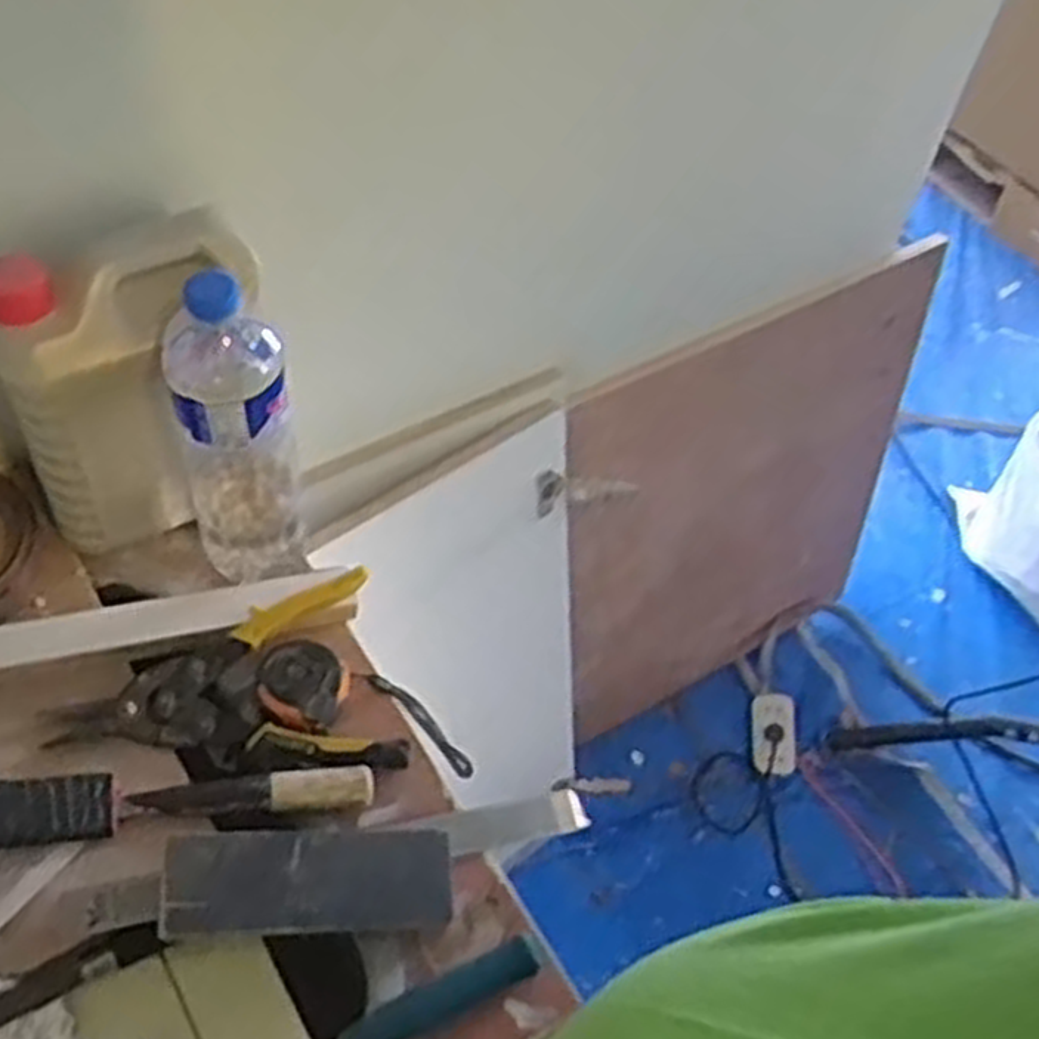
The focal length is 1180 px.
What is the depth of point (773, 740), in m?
1.806
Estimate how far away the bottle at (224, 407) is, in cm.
80.7
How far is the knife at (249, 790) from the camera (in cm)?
77.5
